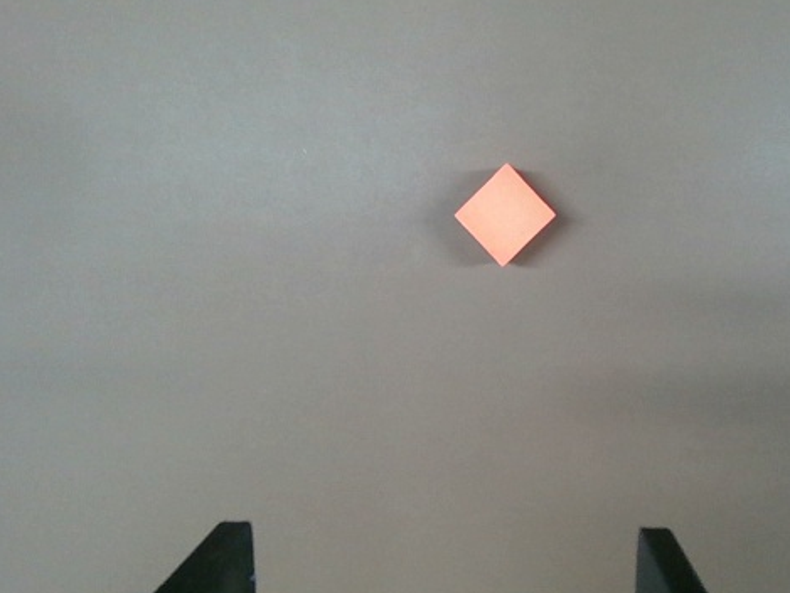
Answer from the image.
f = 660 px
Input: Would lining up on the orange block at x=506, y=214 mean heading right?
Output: yes
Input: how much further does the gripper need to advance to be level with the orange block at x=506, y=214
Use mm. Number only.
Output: 389
